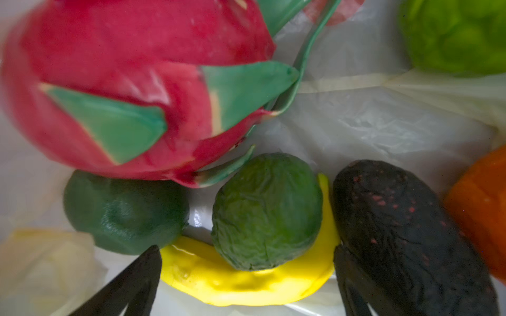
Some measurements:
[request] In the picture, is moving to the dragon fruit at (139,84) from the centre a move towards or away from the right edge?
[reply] Away from
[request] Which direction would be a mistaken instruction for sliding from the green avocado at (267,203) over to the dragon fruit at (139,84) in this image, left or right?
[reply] Right
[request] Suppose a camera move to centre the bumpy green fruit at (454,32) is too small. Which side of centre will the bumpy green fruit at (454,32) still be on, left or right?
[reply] Right
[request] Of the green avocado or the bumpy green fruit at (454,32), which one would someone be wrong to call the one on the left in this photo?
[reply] The bumpy green fruit
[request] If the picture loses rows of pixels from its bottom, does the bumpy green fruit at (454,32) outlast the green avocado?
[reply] Yes
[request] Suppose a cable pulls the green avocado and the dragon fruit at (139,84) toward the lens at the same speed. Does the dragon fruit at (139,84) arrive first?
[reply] Yes
